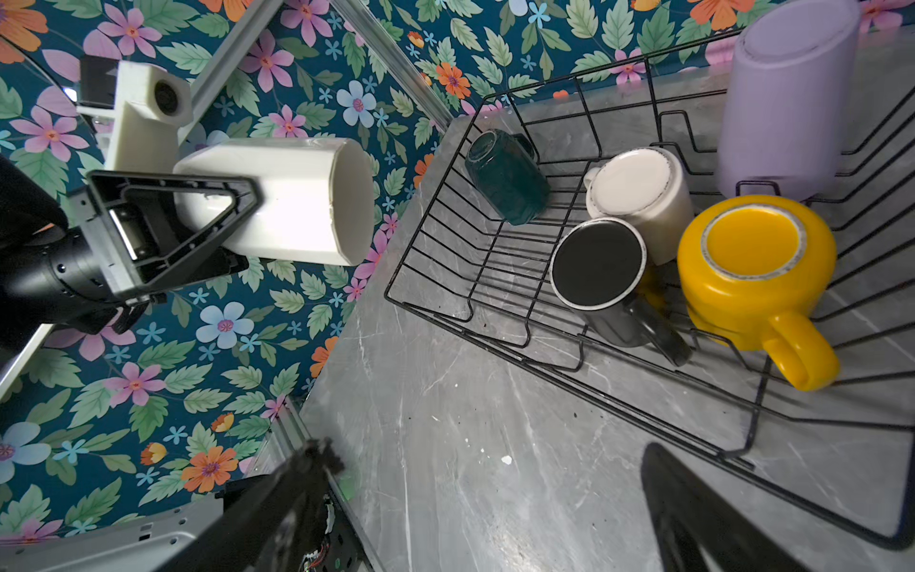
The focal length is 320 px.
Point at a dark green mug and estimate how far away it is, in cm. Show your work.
Pixel: (503, 171)
Endpoints: (480, 135), (539, 213)
Size in the image = √((539 − 480)² + (213 − 135)²) = 98 px
Actual size ≈ 13.2 cm
Distance = focal length × actual size / size in the image = 320 × 13.2 / 98 = 43.1 cm
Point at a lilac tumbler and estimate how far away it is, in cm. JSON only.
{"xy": [779, 144], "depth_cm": 24.3}
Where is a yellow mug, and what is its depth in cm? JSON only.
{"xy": [757, 247], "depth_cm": 19.9}
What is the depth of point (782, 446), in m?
0.24
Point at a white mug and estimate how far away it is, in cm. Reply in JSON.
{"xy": [310, 223], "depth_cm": 19.9}
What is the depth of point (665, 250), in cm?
30.0
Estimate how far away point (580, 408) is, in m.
0.34
